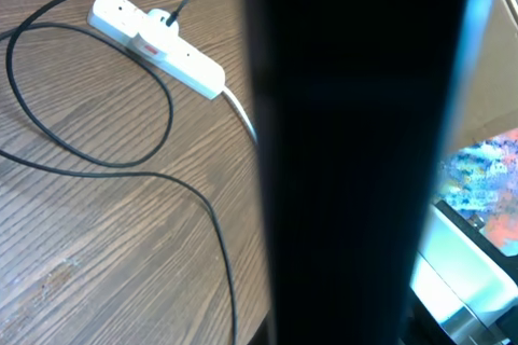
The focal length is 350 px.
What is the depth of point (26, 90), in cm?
38.4
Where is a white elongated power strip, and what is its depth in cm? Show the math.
Pixel: (121, 21)
Opposite edges: (150, 61), (171, 27)
Size in pixels = sqrt((171 - 150)^2 + (61 - 27)^2) = 40 px
Real size ≈ 5.7 cm
Depth = focal length * real size / size in pixels = 350 * 5.7 / 40 = 49.9 cm
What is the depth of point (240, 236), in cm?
53.2
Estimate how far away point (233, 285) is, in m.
0.492
